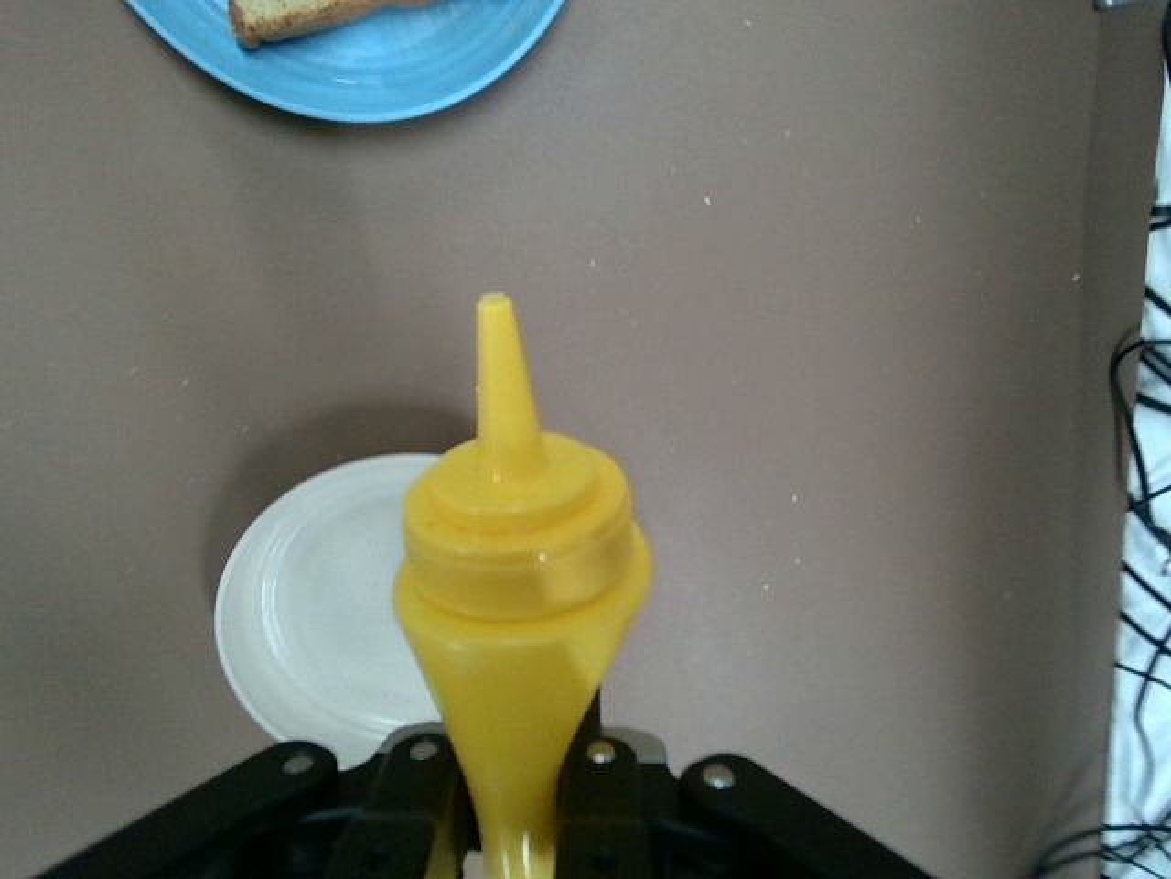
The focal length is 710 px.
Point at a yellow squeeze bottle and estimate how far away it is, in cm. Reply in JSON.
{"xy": [522, 581], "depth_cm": 10.7}
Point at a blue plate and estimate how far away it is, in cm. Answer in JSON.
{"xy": [392, 65], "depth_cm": 28.5}
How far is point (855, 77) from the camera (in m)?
0.33
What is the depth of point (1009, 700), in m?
0.51
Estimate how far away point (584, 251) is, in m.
0.34
